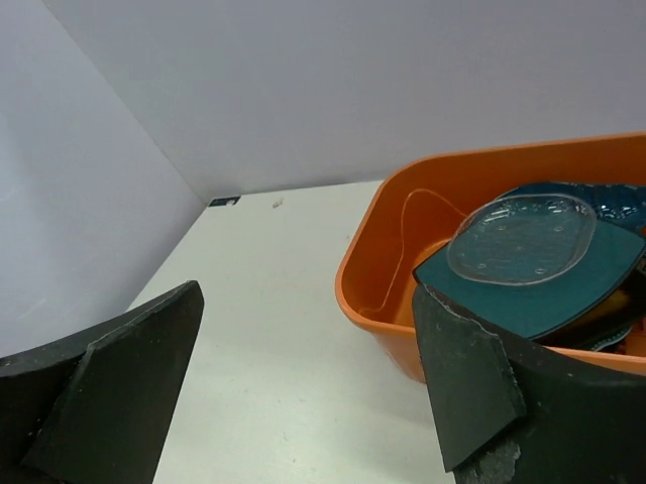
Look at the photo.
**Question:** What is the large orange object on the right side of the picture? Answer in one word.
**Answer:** Bin

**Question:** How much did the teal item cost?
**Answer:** I can't tell the teal item's price from a photo.

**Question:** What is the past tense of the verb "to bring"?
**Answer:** The past tense of "to bring" is "brought".

**Question:** Camera-to-bin at (384,292) range, in cm? Return JSON.
**Answer:** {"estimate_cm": 53.0}

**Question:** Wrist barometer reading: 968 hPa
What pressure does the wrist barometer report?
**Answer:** 968 hPa

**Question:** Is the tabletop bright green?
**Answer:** No, the tabletop is white.

